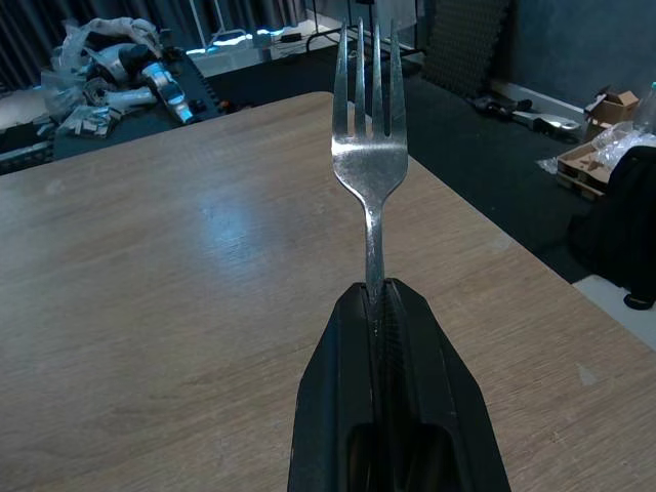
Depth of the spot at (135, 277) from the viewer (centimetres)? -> It's 29.5 centimetres away.
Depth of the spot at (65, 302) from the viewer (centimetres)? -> It's 28.4 centimetres away.
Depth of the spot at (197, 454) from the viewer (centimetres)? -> It's 18.7 centimetres away.
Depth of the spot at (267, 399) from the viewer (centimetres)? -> It's 20.4 centimetres away.
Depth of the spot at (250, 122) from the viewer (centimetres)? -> It's 48.8 centimetres away.
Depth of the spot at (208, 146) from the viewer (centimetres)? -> It's 45.3 centimetres away.
